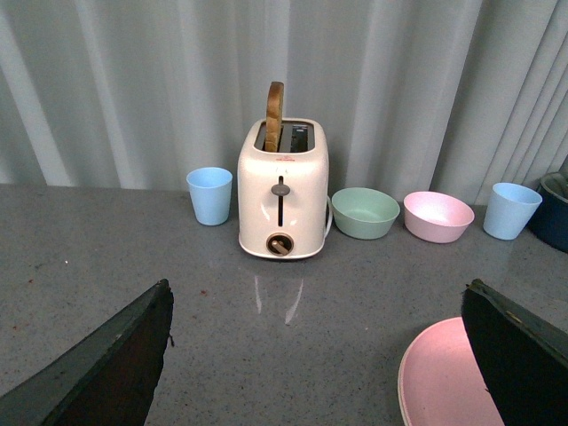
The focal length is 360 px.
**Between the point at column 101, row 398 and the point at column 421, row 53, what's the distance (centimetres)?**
65.7

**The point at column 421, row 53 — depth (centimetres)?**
58.4

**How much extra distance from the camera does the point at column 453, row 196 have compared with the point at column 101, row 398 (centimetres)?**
65.6

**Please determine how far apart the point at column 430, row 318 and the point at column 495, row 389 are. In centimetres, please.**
41.7

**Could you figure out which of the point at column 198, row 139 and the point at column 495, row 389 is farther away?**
point at column 198, row 139

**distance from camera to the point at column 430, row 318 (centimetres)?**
46.8

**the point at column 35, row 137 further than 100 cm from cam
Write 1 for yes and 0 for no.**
0

